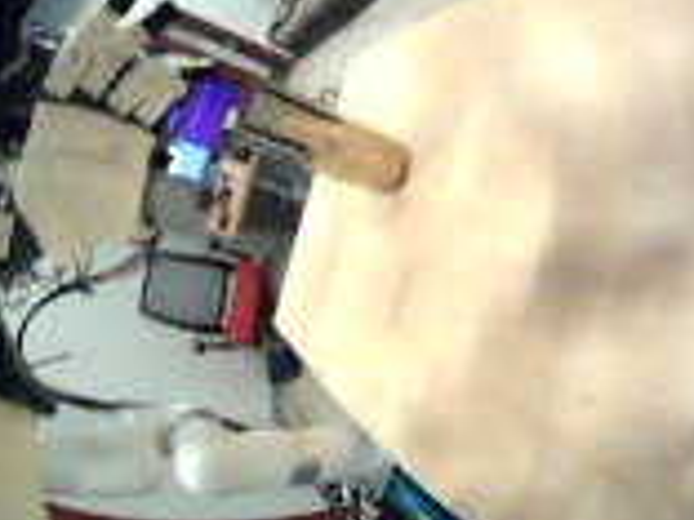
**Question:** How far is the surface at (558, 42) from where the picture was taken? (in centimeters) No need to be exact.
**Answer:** Roughly 31 centimeters from the viewpoint.

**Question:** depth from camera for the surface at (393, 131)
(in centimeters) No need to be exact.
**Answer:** The depth is 60 centimeters.

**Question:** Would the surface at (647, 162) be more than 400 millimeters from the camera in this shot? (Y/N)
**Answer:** N

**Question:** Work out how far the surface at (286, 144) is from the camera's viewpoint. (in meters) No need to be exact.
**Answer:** About 0.45 meters from the camera.

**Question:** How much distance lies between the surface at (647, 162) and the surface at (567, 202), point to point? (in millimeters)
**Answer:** They're about 94 millimeters apart.

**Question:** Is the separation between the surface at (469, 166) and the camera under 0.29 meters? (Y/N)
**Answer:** N

